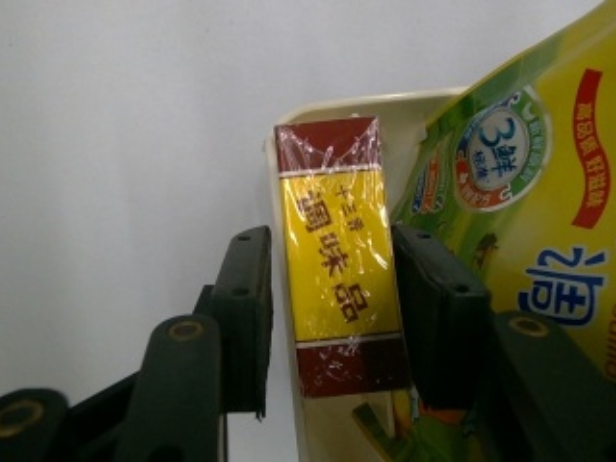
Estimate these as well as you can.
The depth at the yellow seasoning box at pixel (337, 255) is 9.4 cm.
The depth at the surface at (320, 52) is 21.9 cm.
The depth at the surface at (495, 189) is 13.1 cm.
The depth at the surface at (384, 274) is 9.3 cm.
The depth at the surface at (31, 37) is 19.3 cm.
The depth at the surface at (522, 205) is 11.7 cm.
The surface at (368, 93) lies at roughly 22.4 cm from the camera.
Relative to the camera, the surface at (241, 314) sits at a depth of 7.3 cm.
